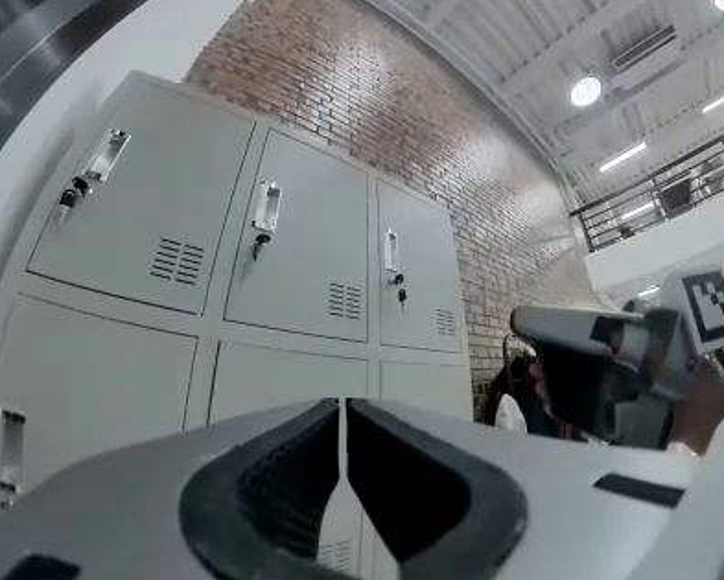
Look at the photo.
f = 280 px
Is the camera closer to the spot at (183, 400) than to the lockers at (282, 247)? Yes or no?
Yes
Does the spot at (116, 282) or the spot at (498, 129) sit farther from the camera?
The spot at (498, 129)
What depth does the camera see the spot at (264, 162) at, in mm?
Roughly 484 millimeters
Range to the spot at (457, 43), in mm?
Roughly 3132 millimeters
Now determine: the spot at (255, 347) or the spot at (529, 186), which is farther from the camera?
The spot at (529, 186)
